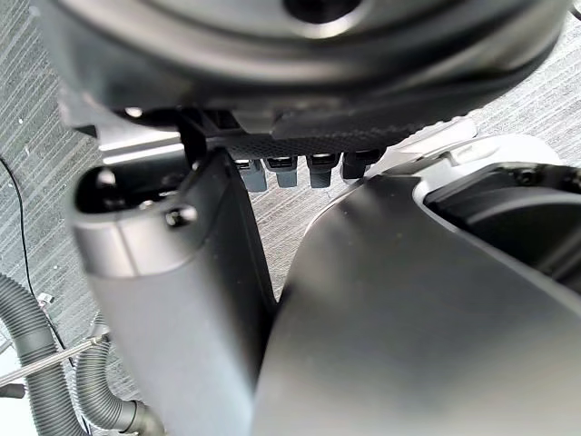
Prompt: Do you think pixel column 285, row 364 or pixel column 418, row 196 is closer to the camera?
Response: pixel column 285, row 364

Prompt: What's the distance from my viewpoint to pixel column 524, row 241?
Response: Around 6.9 cm.

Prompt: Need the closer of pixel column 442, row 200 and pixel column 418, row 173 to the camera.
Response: Going with pixel column 442, row 200.

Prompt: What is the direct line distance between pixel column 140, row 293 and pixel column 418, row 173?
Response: Best guess: 13.4 cm.

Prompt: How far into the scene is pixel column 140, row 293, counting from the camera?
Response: Around 4.8 cm.

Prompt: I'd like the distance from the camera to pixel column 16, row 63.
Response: It's 73.4 cm away.

